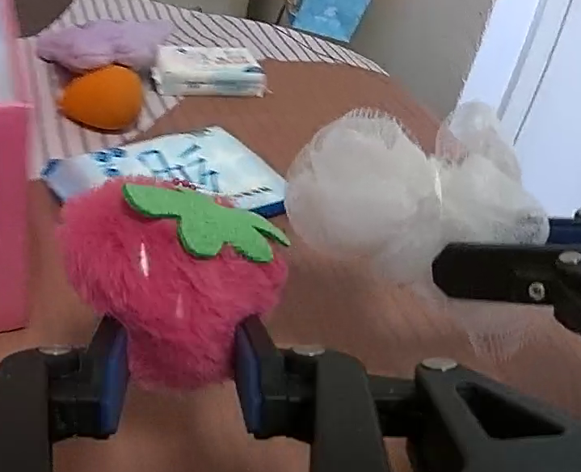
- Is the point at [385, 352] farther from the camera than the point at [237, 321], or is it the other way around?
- The point at [385, 352]
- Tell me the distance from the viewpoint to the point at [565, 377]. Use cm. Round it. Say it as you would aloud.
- Thirty centimetres
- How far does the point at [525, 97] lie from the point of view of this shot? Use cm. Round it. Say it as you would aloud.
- Eighty-five centimetres
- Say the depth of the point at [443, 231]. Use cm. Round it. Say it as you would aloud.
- Twenty centimetres
